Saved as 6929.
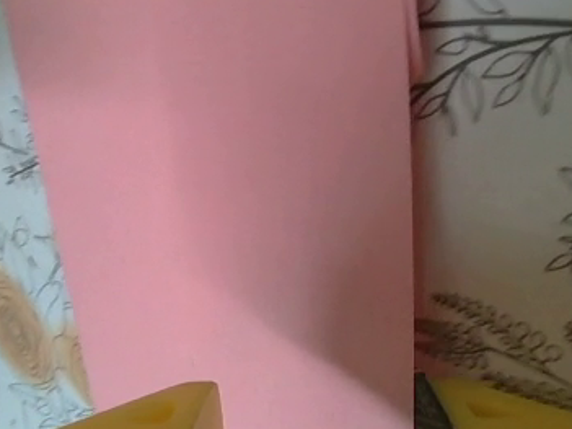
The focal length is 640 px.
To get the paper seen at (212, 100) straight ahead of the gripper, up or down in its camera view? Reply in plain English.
For pointing at the paper seen at (212, 100), the required shift in the wrist image is up.
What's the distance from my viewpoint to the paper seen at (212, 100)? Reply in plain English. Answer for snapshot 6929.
The paper seen at (212, 100) appears at a camera distance of 10.6 centimetres.
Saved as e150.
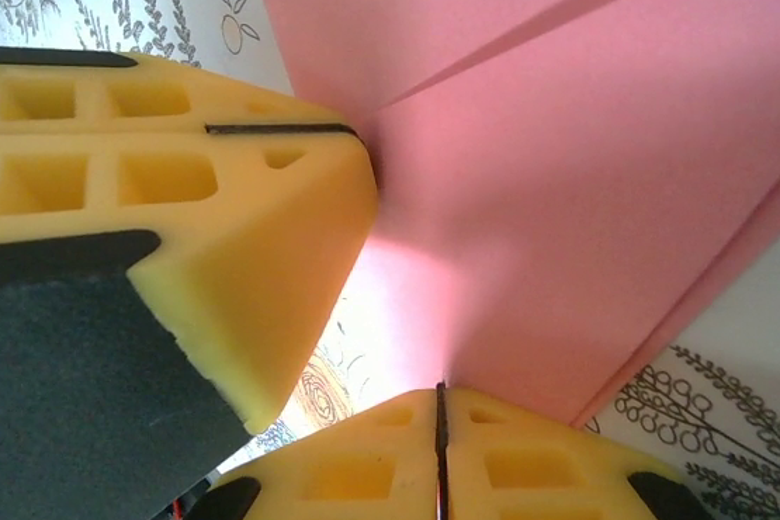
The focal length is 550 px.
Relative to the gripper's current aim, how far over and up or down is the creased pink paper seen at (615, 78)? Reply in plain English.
To face the creased pink paper seen at (615, 78) head-on, the hand should translate 1.6 centimetres to the right and 6.0 centimetres up.
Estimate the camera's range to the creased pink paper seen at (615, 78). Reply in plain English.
The distance from the camera to the creased pink paper seen at (615, 78) is 5.4 centimetres.
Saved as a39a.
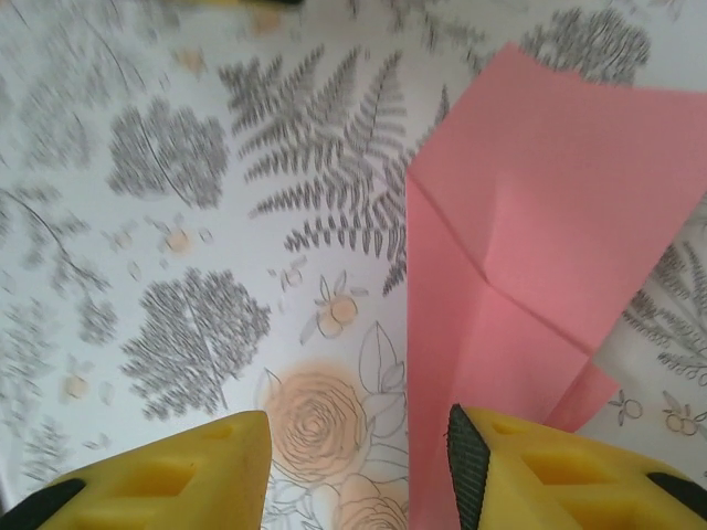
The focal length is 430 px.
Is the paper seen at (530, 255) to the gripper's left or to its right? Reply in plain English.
From the hand's current position, the paper seen at (530, 255) is to the right.
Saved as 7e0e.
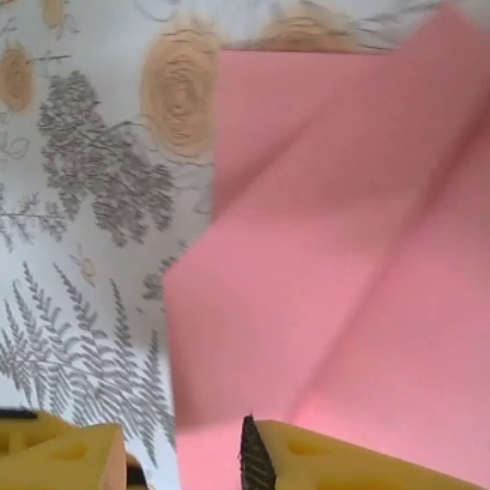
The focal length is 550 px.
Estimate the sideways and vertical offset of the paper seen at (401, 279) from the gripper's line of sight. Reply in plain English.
In the wrist camera view, aligning the jaws with the paper seen at (401, 279) takes a move of 5.2 centimetres to the right and 0.7 centimetres up.
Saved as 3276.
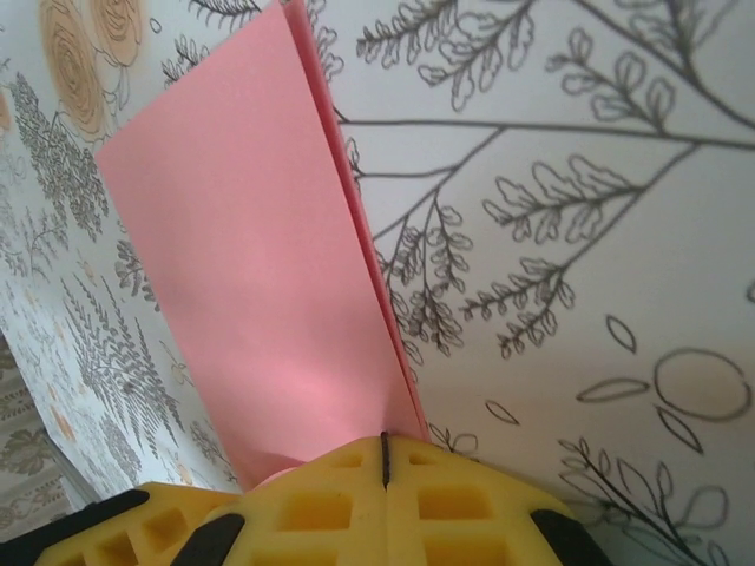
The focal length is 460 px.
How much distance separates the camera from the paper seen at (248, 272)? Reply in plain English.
The paper seen at (248, 272) has a depth from the camera of 10.7 centimetres.
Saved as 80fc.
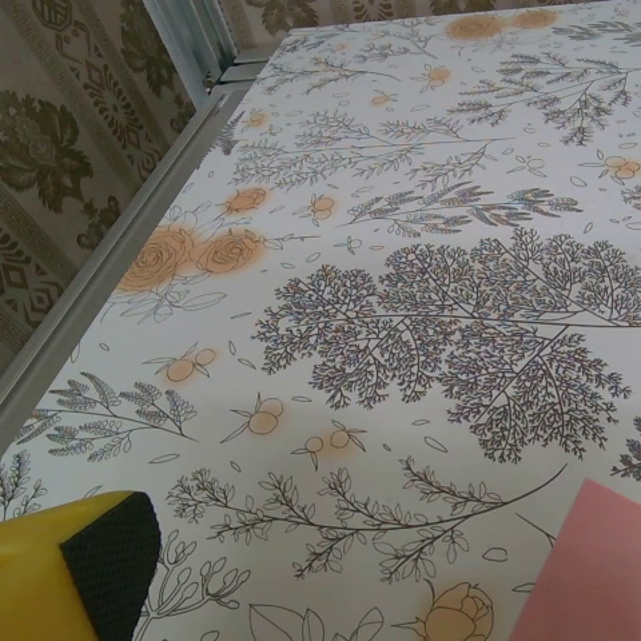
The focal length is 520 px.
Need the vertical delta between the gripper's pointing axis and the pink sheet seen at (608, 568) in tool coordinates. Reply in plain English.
The up/down offset of the pink sheet seen at (608, 568) from the tool axis, in the gripper frame, is 5.2 centimetres down.
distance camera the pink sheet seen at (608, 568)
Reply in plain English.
The pink sheet seen at (608, 568) sits 14.3 centimetres from the camera.
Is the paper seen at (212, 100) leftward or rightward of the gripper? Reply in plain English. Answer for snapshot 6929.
Horizontally, the paper seen at (212, 100) is offset from the gripper to the left.
